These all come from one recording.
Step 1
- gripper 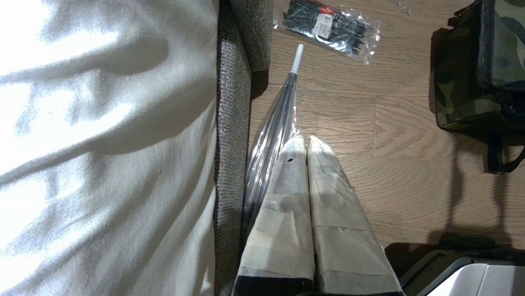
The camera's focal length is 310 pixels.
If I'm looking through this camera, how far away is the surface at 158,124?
0.184 m
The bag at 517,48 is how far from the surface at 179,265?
0.574 m
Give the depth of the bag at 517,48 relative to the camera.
0.468 m
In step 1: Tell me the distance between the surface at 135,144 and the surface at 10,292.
0.078 m
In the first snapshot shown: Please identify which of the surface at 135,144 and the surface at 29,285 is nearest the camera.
the surface at 29,285
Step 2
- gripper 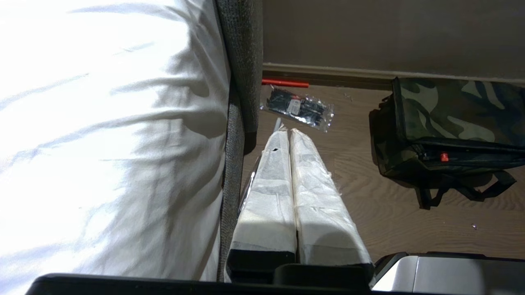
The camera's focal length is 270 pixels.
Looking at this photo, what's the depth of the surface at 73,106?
0.183 m
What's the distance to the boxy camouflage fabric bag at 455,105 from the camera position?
0.647 m
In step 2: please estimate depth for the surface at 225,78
0.409 m
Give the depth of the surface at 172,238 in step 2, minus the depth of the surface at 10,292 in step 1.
0.119 m
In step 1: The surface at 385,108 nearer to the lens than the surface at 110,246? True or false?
false
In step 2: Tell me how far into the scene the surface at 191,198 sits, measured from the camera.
0.273 m
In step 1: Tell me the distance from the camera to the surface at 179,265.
0.227 m
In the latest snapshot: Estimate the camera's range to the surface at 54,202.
0.161 m
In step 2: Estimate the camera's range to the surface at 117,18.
0.213 m
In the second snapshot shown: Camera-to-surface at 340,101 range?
0.853 m
